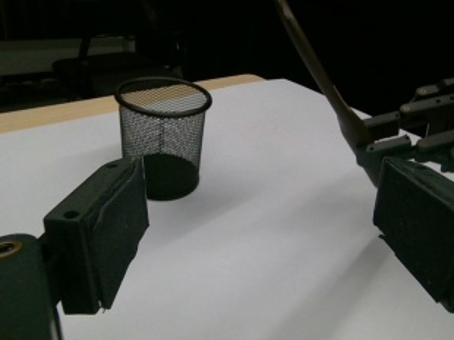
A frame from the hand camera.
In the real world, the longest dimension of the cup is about 13 cm.
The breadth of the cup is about 8 cm.
